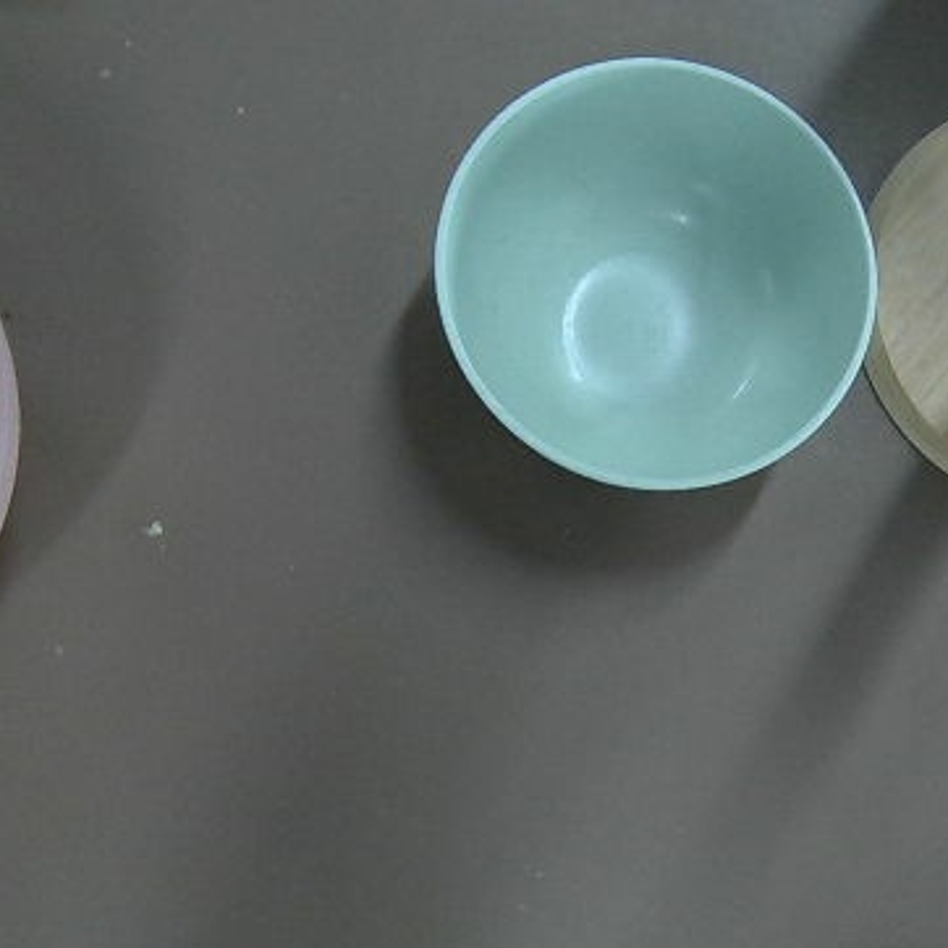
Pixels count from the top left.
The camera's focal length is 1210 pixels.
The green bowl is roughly 13.3 centimeters across.
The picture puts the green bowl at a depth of 41.1 centimeters.
